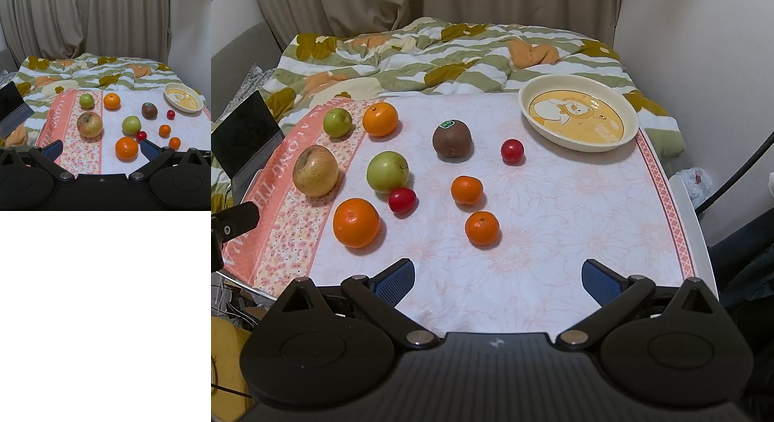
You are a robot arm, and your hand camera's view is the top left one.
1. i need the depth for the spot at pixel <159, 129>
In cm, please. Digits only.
33.8
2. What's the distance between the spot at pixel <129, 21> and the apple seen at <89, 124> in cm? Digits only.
144.0
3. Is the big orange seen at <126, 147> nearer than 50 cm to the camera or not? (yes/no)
Yes.
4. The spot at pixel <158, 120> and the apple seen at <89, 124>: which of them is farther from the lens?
spot at pixel <158, 120>
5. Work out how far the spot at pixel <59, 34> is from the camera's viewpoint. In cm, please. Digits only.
119.6
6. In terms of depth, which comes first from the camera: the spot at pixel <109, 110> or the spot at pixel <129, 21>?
spot at pixel <109, 110>
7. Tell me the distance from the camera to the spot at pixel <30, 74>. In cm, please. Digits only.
98.7
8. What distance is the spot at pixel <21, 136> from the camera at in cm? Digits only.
57.1
